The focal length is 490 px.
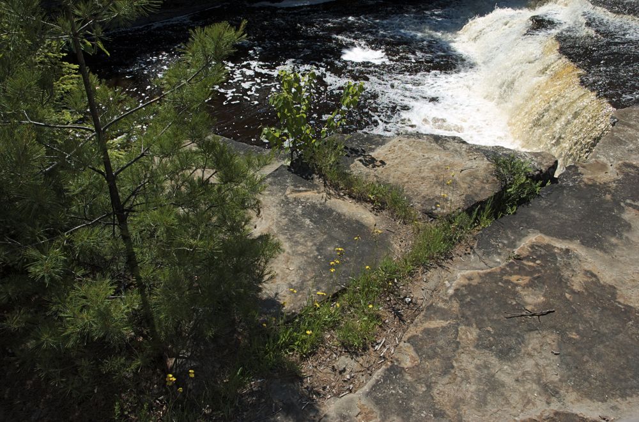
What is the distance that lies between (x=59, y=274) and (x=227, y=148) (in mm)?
1121

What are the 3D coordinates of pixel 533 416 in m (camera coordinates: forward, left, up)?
(2.99, -1.31, -1.26)

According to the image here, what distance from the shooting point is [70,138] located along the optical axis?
8.03 ft

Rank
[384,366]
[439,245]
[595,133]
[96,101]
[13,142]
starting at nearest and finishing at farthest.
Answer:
1. [13,142]
2. [96,101]
3. [384,366]
4. [439,245]
5. [595,133]

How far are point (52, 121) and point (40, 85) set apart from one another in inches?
6.8

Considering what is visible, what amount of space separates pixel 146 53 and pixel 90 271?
8.95 meters

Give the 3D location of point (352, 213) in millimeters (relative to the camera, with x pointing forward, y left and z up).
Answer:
(4629, -313, -27)

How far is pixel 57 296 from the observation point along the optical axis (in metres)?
2.41

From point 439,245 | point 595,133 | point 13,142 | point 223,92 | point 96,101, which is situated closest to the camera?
point 13,142

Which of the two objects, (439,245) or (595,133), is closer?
(439,245)

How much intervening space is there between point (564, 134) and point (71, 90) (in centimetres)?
642

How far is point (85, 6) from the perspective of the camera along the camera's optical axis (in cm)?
226

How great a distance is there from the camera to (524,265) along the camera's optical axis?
4.05 meters

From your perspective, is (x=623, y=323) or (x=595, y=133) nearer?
(x=623, y=323)

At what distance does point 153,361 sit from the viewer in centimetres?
330

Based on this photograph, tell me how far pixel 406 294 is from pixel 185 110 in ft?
7.45

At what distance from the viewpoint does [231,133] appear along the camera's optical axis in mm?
7898

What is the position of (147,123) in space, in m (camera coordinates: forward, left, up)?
(2.70, 0.95, 0.49)

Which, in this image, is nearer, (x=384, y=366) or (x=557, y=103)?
(x=384, y=366)

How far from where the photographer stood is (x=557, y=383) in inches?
125

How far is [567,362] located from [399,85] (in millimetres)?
6830

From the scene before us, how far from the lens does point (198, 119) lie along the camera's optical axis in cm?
256

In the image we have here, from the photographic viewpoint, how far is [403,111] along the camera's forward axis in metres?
8.42
